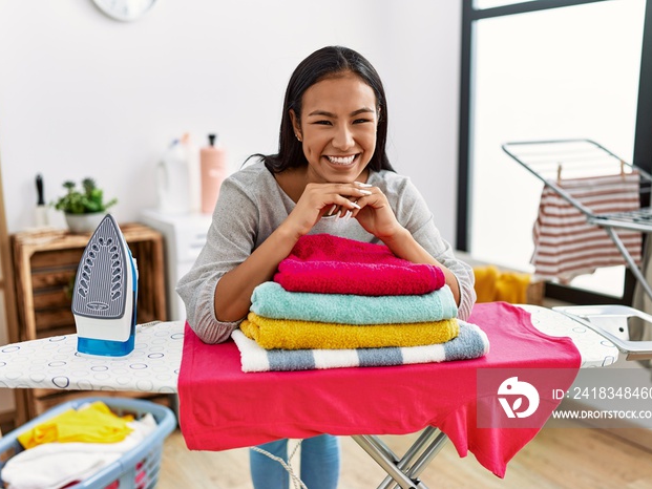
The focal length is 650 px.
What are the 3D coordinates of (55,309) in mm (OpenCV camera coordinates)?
(-1045, 249, 2484)

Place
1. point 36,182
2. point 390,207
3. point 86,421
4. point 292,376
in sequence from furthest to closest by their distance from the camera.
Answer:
1. point 36,182
2. point 86,421
3. point 390,207
4. point 292,376

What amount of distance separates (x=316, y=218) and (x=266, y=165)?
23 cm

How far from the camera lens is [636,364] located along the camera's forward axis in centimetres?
240

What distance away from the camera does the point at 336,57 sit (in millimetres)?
1171

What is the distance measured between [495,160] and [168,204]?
1561 mm

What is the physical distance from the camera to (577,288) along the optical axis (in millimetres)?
2740

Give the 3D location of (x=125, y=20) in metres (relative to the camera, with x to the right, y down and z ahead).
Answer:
(-0.79, -0.89, 2.55)

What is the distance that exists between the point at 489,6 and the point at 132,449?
246 cm

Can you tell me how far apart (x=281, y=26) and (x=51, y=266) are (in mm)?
1434

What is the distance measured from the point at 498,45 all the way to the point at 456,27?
0.25 meters

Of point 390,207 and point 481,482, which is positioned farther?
point 481,482

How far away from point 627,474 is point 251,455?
4.61 feet

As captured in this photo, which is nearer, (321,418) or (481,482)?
(321,418)

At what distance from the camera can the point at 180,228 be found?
2351 millimetres

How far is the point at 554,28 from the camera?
2.78 m

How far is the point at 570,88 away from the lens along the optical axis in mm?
2744

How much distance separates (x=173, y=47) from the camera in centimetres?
267

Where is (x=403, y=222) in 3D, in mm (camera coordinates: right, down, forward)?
(153, -43, 1288)

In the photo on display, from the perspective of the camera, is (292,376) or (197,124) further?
(197,124)

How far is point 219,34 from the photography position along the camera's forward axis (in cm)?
277

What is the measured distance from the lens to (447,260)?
1.26 m

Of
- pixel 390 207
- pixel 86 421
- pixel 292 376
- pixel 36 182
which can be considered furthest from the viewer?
pixel 36 182
